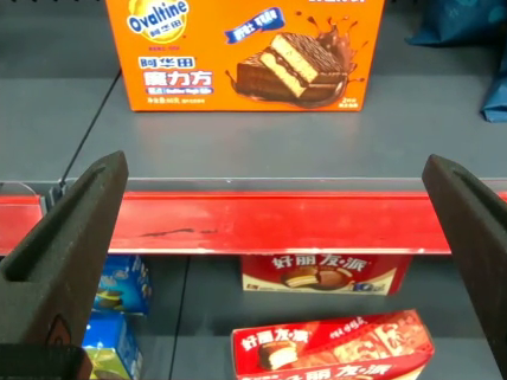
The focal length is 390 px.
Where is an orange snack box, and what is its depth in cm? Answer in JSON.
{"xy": [246, 34], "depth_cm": 27.2}
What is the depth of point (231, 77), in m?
0.288
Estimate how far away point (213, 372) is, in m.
0.556
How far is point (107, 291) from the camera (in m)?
0.569
